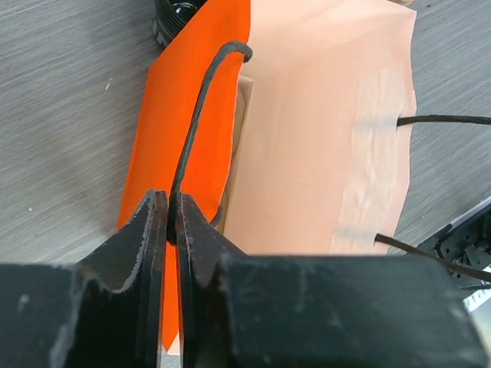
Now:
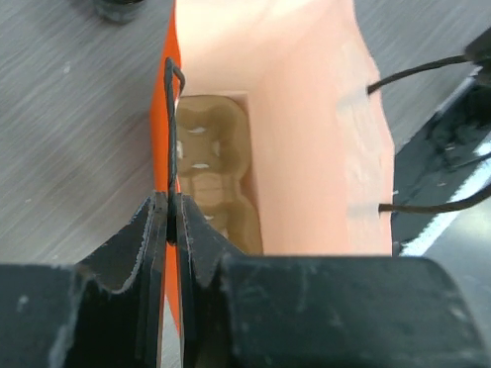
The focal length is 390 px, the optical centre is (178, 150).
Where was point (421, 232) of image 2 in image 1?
hidden
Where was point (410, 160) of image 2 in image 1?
hidden
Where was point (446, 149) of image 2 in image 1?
[452, 264]
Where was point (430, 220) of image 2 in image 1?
hidden
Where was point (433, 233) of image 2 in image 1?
hidden
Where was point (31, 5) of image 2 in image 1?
[90, 12]
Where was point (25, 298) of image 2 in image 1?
on the gripper
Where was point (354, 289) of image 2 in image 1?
on the gripper
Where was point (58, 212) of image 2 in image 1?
[58, 229]
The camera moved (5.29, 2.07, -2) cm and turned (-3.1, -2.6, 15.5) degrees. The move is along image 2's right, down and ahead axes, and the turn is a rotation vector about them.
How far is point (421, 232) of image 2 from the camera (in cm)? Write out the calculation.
Same point in image 1: hidden, so can't triangulate
Depth ≈ 54.2 cm
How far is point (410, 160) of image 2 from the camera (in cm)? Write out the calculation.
Same point in image 1: hidden, so can't triangulate
Depth ≈ 54.6 cm
